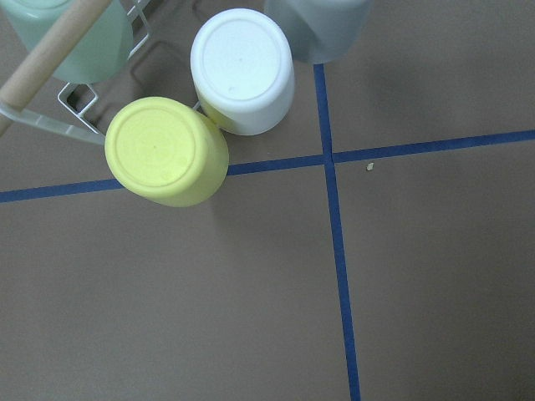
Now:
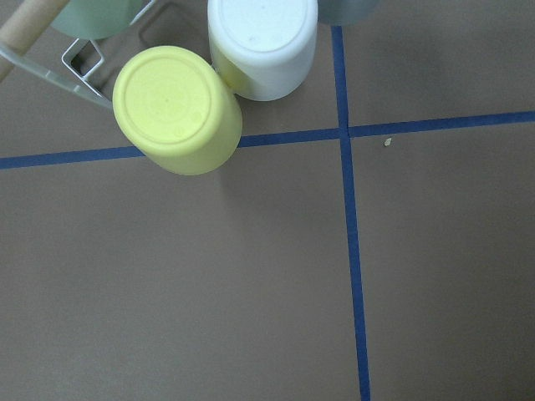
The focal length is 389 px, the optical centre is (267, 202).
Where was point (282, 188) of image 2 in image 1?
[271, 213]
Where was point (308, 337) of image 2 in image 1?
[300, 357]
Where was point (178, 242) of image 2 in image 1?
[172, 268]
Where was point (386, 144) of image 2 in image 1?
[369, 168]
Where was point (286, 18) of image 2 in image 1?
[262, 69]
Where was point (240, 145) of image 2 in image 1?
[229, 174]
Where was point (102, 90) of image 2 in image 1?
[97, 125]
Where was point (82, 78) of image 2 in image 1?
[77, 114]
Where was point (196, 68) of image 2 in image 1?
[180, 117]
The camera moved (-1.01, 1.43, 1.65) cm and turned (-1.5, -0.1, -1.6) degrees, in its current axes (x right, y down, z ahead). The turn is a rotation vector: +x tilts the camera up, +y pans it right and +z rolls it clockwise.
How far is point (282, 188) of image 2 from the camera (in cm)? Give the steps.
Match in image 1: (271, 213)
Lens distortion: small
Without the rotation = (271, 213) rotated by (1.5, 0.1, 1.6) degrees = (272, 203)
Disparity in y = 203 - 188 = 15 px
Pixels from centre = 203 - 202 = 1 px
Depth = (focal length * move down - pixels from centre * move ahead) / disparity = (389 * 1.43 - 1 * 1.65) / 15 = (556.27 - 1.65) / 15 = 554.62 / 15 = 37.0 cm
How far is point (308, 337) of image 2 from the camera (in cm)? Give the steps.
Match in image 1: (300, 357)
Lens distortion: small
Without the rotation = (300, 357) rotated by (1.5, 0.1, 1.6) degrees = (296, 346)
Disparity in x = 296 - 308 = -12 px
Pixels from centre = 296 - 267 = 29 px
Depth = (focal length * move right - pixels from centre * move ahead) / disparity = (389 * (-1.01) - 29 * 1.65) / (-12) = (-392.89 - 47.85) / (-12) = -440.74 / (-12) = 36.7 cm
